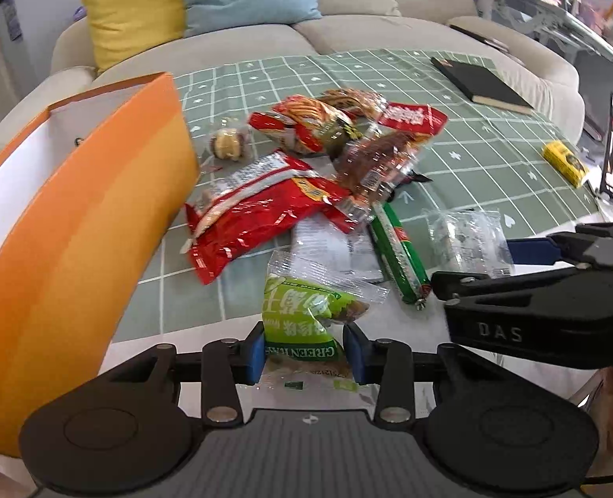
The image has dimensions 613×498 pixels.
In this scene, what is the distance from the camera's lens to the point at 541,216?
9.17 inches

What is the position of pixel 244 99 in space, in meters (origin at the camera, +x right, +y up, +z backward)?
(-0.090, 0.219, -0.384)

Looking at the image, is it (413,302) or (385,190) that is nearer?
(413,302)

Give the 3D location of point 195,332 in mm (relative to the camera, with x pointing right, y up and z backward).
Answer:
(-75, -56, -183)

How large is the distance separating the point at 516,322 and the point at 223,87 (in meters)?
0.497

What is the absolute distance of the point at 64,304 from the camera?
13.2 cm

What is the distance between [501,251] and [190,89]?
1.700 feet

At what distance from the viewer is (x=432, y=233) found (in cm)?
22.4

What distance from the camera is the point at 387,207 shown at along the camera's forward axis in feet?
0.710

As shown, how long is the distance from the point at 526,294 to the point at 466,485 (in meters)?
0.081

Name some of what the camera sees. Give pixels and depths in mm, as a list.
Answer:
- orange box (83, 216): 142 mm

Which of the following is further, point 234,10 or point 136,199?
point 234,10

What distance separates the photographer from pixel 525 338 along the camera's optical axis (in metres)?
0.080

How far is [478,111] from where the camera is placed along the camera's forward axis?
0.353m

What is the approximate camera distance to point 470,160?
11.14 inches

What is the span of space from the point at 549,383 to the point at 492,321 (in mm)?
134

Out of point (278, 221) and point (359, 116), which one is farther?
point (359, 116)

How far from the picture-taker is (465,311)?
0.107m
